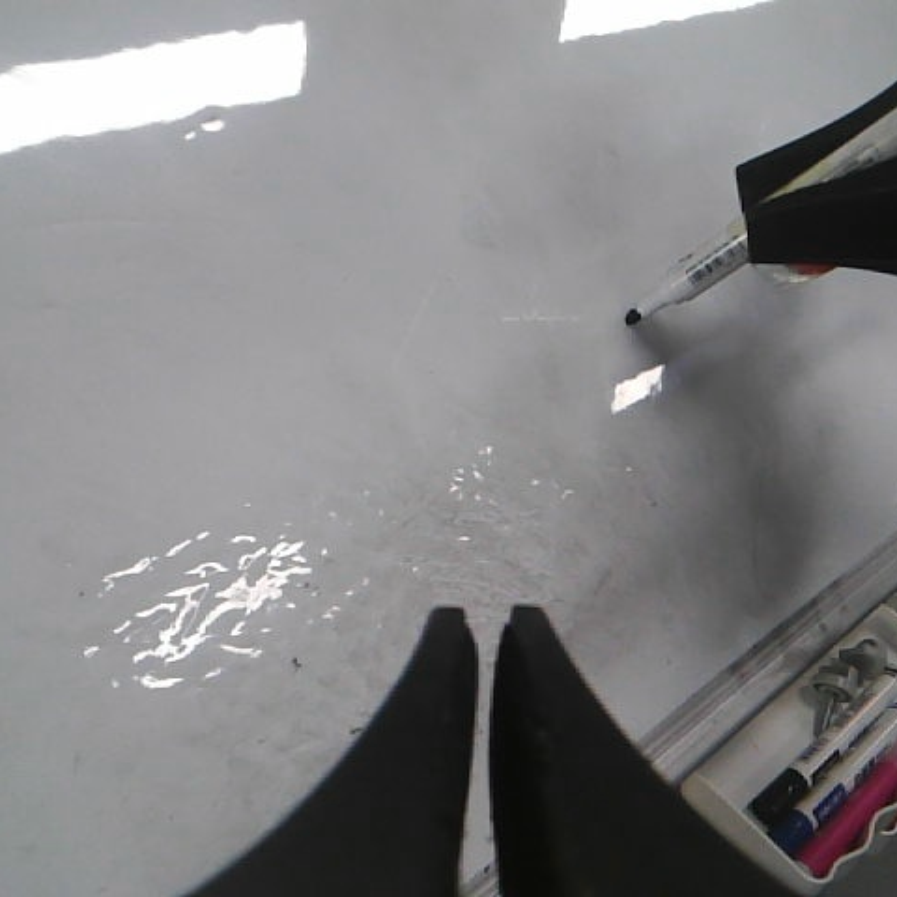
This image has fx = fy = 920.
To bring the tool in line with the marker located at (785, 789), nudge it right.
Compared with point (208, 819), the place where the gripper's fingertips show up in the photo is higher.
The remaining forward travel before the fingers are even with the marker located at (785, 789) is 29.5 centimetres.
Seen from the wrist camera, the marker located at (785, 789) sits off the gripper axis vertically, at 29.2 centimetres down.
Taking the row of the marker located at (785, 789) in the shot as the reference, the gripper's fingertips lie above it.
